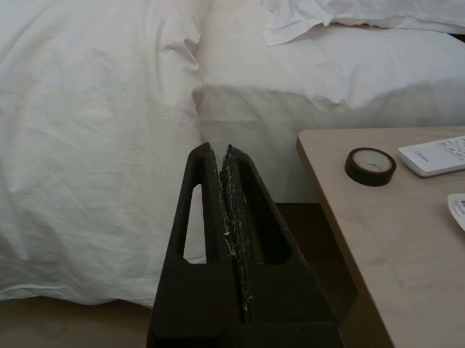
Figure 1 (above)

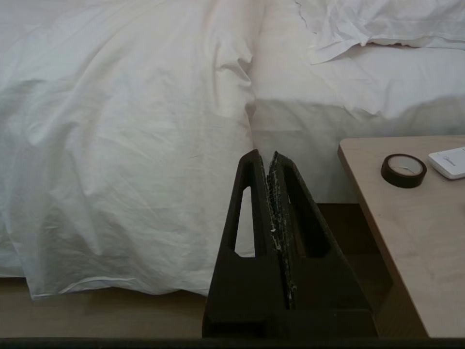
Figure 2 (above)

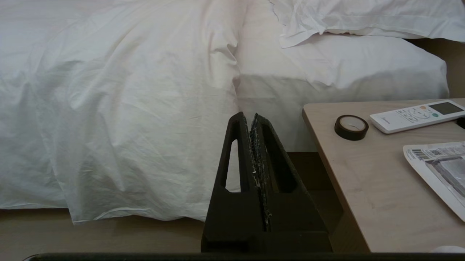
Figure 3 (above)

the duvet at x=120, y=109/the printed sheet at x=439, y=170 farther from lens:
the duvet
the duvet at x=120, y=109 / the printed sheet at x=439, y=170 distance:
545 millimeters
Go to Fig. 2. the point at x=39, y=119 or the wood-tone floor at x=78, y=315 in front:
the point at x=39, y=119
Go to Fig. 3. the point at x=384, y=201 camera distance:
325 millimeters
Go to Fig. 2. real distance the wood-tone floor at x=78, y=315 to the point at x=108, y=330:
92 millimeters
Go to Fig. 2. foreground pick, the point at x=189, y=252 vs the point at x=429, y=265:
the point at x=429, y=265
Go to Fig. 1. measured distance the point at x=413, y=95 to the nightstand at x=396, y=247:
281 millimeters
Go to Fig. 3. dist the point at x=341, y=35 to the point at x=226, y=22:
311 millimeters
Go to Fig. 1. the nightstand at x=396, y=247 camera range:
373 millimeters
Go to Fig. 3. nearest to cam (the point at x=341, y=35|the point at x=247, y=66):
the point at x=247, y=66
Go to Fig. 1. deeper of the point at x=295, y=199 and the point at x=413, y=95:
the point at x=295, y=199
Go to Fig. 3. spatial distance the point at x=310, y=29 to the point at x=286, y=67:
120 millimeters
